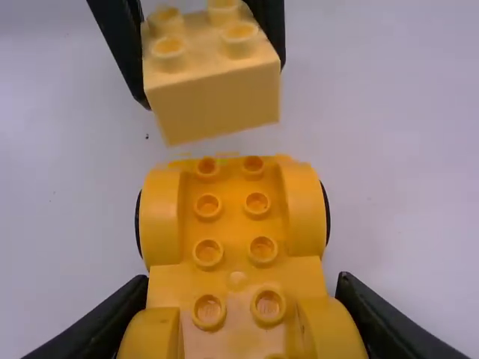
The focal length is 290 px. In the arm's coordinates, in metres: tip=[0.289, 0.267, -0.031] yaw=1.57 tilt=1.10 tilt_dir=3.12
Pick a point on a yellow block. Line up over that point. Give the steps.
Yellow block: at (233, 227)
Where the gripper would land: (242, 290)
Offset right in the picture: about -0.003 m
Offset up in the picture: about 0.014 m
Picture right, in the arm's axes = (cos(yaw), sin(yaw)) = (cos(1.57), sin(1.57)) = (0.001, 1.000)
Picture up, in the arm's axes = (-sin(yaw), cos(yaw)) = (-1.000, 0.001)
Move = offset right * picture right + offset up * picture up = -0.003 * (0.001, 1.000) + 0.014 * (-1.000, 0.001) = (-0.014, -0.003) m
Target = tip + move = (0.289, 0.267) + (-0.014, -0.003) = (0.275, 0.264) m
Distance to move = sqrt((-0.014)^2 + (-0.003)^2) = 0.014 m
Lined up already (within 0.02 m)? 0.014 < 0.02, so yes
